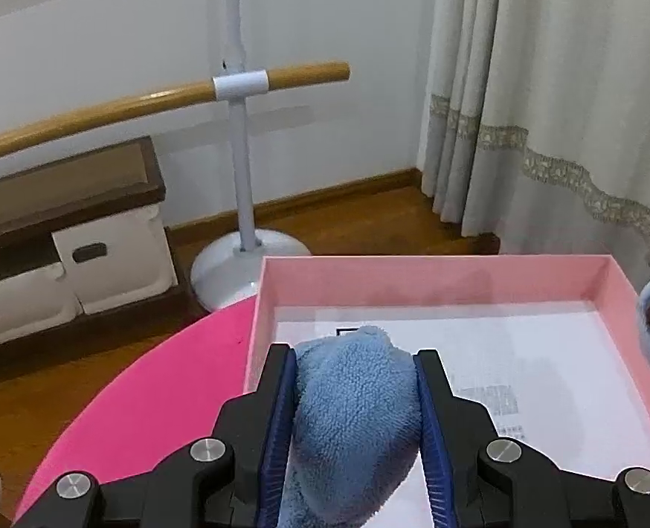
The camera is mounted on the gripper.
Question: Say the depth of the round pink table located at 171,381.
Answer: Roughly 32.7 cm

Question: As seen in the photo, which lies farther from the camera: point 625,206 or the fluffy light-blue towel located at 346,444?
Answer: Point 625,206

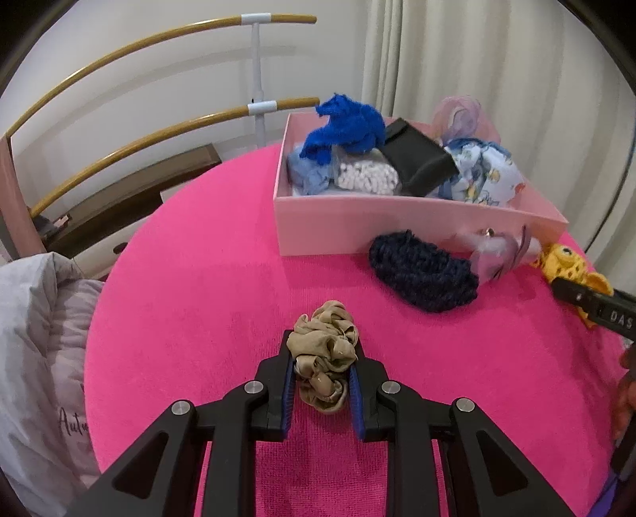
Question: Say the depth of the tan scrunchie located at 324,354.
Answer: Roughly 9.5 cm

Question: As seen in the photo, which lies farther from the camera: the black pouch located at 417,159 or the pink table located at 199,302?
Answer: The black pouch

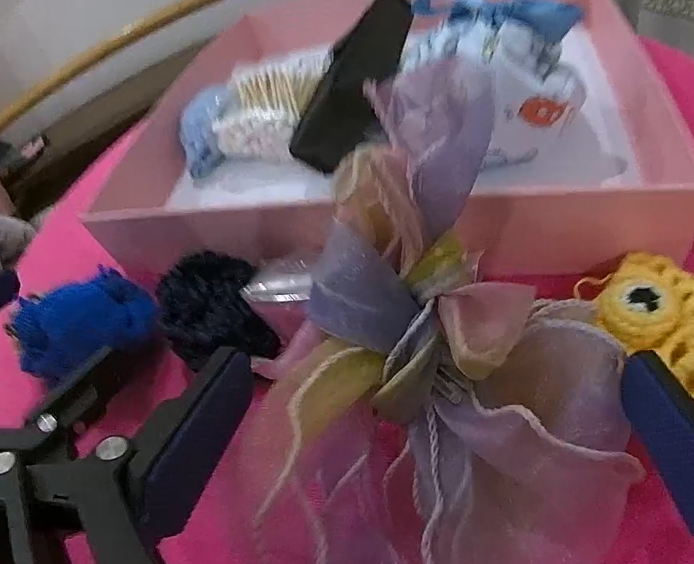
Question: Say the depth of the organza pouch located at 467,458.
Answer: Roughly 9.9 cm

Question: As seen in the photo, which lies farther from the camera: point 613,295 or point 510,219?
Answer: Point 510,219

